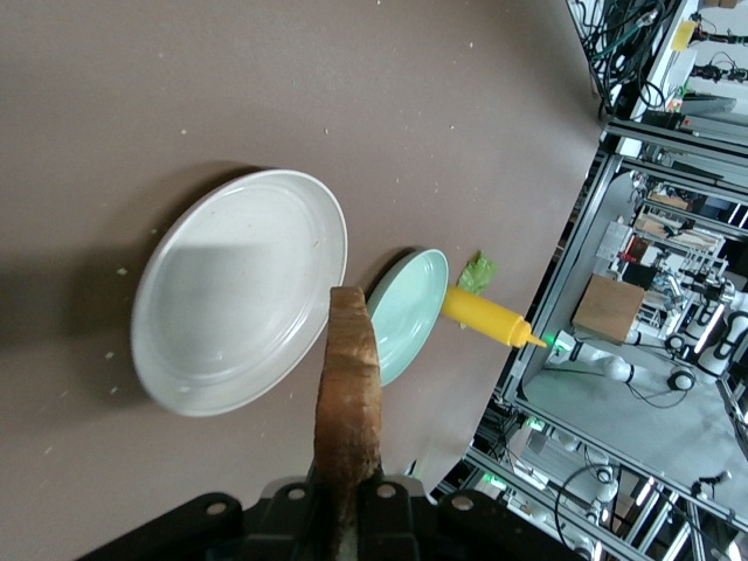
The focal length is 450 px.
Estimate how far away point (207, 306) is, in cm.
32.7
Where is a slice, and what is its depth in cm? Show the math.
Location: (348, 399)
Endpoints: (316, 405), (381, 407)
Size in pixels = sqrt((381 - 316)^2 + (407 - 405)^2) = 65 px
True size: about 1.8 cm
Depth = focal length * true size / size in pixels = 450 * 1.8 / 65 = 12.5 cm
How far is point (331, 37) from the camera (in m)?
0.331
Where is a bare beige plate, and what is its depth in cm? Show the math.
Location: (235, 292)
Endpoints: (155, 401), (320, 181)
Size in pixels = sqrt((320 - 155)^2 + (401 - 181)^2) = 275 px
True size: about 19.6 cm
Depth = focal length * true size / size in pixels = 450 * 19.6 / 275 = 32.1 cm
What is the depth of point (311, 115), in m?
0.346
